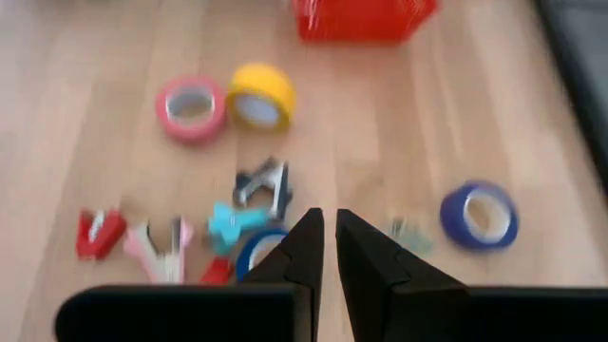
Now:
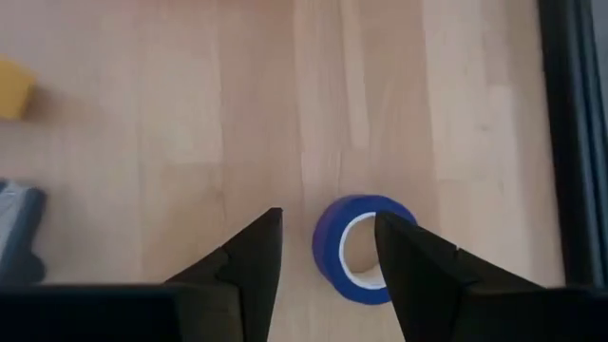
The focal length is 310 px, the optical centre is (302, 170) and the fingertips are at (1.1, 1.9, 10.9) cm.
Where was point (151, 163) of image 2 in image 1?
[341, 159]
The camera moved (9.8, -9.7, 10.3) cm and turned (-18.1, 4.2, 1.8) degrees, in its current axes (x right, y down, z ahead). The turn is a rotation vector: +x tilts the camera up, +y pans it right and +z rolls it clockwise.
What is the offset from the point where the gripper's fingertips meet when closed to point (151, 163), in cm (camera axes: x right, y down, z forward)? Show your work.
In image 1: (341, 159)
Lens distortion: small
Corrected for the turn = (341, 159) rotated by (18.1, -4.2, -1.8) degrees = (318, 56)
Parallax in x = 318 - 151 = 167 px
Pixels from centre = 318 - 302 = 16 px
Depth = (focal length · move right - pixels from centre · move ahead) / parallax = (310 · 9.8 - 16 · 10.3) / 167 = (3038 - 164.8) / 167 = 2873.2 / 167 = 17.2 cm
Right of the camera = (x - centre x) · depth / focal length = (151 - 302) · 17.2 / 310 = -8.4 cm
Down from the camera = (y - centre y) · depth / focal length = (163 - 170) · 17.2 / 310 = -0.4 cm
Offset = (right, down, depth) - fingertips = (-8.4, -0.4, 17.2) - (1.1, 1.9, 10.9) = (-9.5, -2.3, 6.3) cm
Would closing now pinch that exact spot? no
